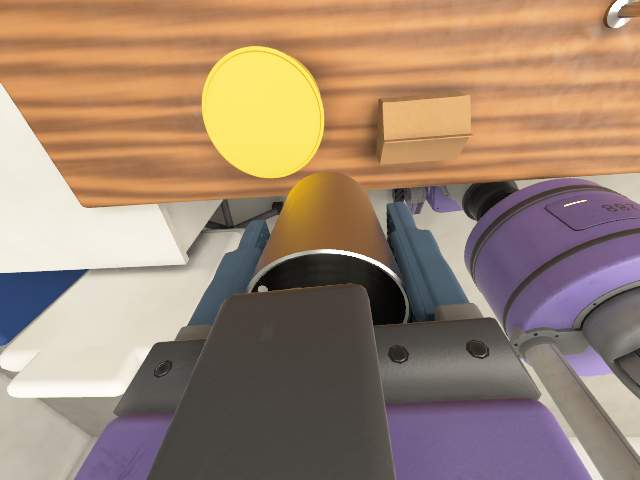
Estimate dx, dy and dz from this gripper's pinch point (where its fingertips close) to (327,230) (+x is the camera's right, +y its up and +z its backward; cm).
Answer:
(-0.2, -0.1, 5.8)

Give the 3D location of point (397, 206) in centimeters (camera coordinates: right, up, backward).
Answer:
(4.0, 1.7, -14.0)

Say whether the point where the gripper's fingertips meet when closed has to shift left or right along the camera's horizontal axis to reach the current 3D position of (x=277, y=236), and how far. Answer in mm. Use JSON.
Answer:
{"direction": "left", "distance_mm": 22}

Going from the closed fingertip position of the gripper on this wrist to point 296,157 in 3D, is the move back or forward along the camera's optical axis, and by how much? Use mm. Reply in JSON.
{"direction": "forward", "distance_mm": 333}

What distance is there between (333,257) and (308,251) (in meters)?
0.092

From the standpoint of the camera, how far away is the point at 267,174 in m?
0.512

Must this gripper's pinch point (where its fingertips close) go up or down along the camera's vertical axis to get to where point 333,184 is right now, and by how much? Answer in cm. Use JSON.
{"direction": "up", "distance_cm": 2.4}

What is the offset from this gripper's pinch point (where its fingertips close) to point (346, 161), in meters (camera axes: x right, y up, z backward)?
(0.056, 0.175, -0.465)

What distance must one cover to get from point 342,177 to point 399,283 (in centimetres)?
8.0

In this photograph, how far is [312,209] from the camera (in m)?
0.117

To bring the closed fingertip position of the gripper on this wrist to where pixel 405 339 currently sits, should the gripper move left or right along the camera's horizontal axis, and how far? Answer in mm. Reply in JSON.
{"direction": "right", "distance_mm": 17}

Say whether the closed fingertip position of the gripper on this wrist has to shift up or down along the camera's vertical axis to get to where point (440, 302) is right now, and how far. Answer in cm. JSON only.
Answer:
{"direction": "down", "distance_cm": 2.4}

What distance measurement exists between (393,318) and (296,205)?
67 mm

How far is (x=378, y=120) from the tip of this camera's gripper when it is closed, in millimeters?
481

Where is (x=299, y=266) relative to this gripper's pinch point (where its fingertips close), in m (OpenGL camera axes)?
(-0.017, -0.021, -0.008)

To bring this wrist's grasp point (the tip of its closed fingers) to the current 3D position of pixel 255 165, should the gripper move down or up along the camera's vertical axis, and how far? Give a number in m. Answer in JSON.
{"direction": "up", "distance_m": 0.133}

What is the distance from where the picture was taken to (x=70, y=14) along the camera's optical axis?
0.485m

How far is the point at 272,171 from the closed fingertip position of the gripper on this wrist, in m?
0.383

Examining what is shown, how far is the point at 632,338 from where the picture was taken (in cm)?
40.0

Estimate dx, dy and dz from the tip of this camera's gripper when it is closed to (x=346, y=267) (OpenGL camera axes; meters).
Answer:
(0.012, -0.022, -0.011)
